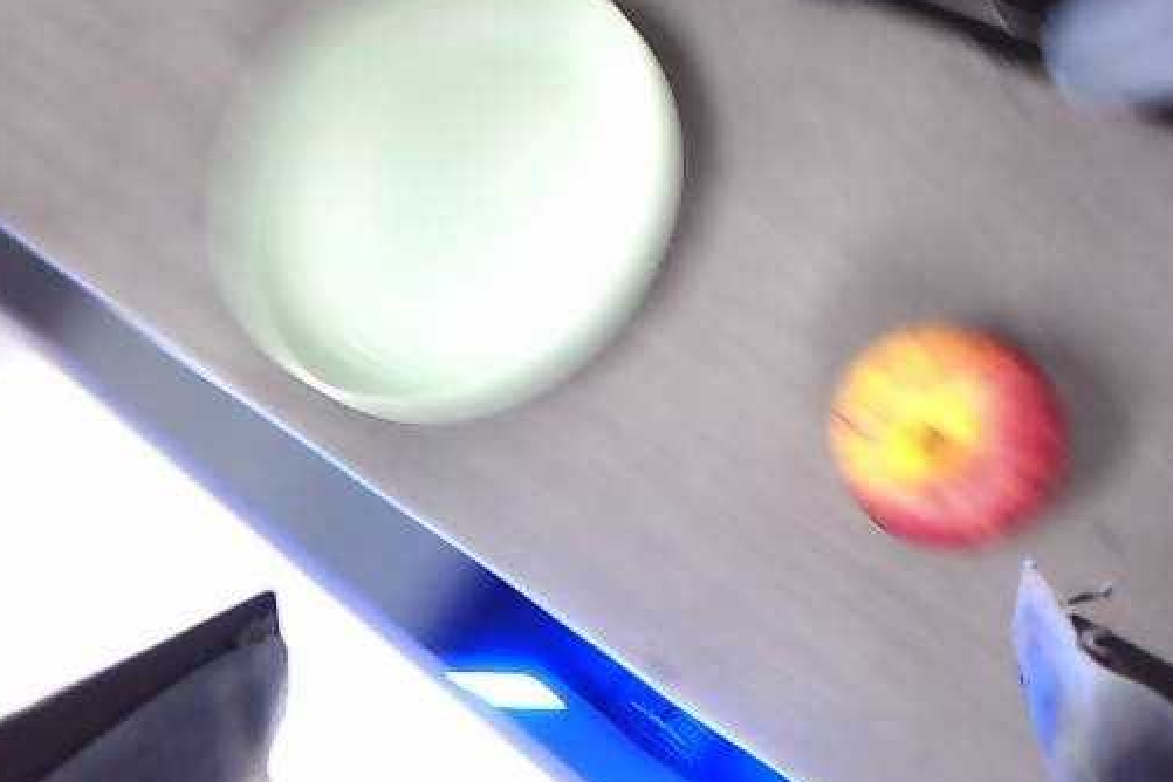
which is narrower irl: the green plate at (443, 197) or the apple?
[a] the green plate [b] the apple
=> b
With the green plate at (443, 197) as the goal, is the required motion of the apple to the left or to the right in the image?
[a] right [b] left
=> b
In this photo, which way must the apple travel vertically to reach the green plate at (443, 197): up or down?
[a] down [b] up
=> b
